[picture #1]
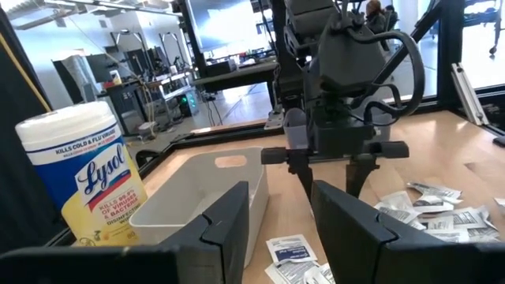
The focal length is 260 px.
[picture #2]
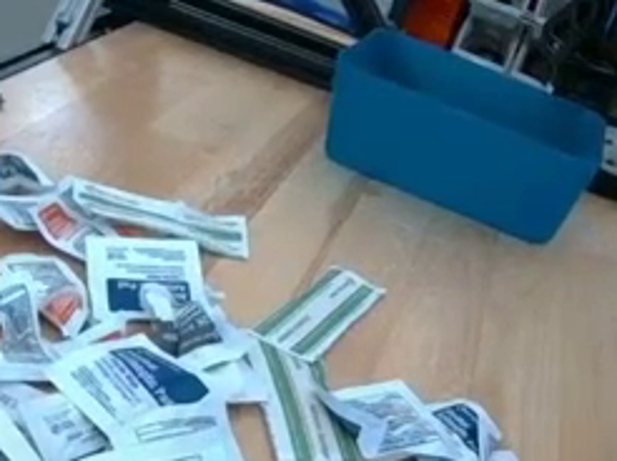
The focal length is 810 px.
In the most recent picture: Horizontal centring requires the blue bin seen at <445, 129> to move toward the left.
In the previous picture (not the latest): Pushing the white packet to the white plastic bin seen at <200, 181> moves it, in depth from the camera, farther
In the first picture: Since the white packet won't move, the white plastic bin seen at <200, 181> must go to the right in the image to meet it.
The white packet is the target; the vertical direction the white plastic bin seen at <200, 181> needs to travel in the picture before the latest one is down.
